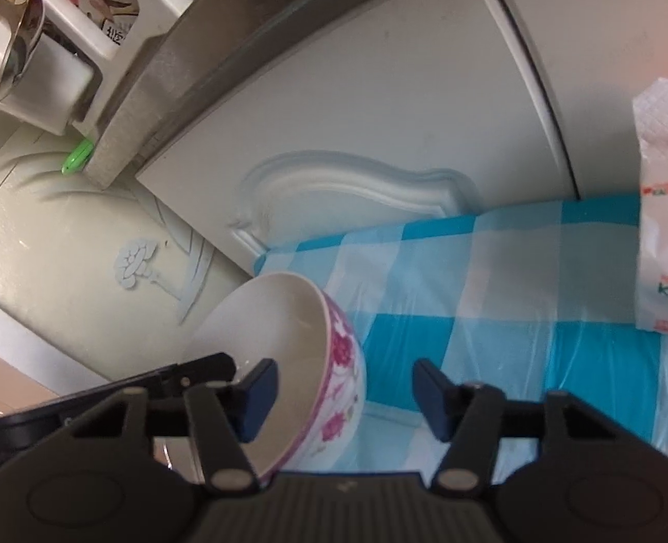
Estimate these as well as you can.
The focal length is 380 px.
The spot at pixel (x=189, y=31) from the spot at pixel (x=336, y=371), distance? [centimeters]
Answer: I'd say 18.6 centimeters.
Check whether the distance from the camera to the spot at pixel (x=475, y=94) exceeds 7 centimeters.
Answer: yes
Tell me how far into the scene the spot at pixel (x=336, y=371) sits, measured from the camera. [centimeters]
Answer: Approximately 14.9 centimeters.
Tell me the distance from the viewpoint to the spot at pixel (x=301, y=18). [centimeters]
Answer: I'd say 15.7 centimeters.
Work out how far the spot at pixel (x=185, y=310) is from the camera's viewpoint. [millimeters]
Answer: Depth: 517 millimeters.
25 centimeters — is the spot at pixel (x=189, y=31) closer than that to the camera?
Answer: yes
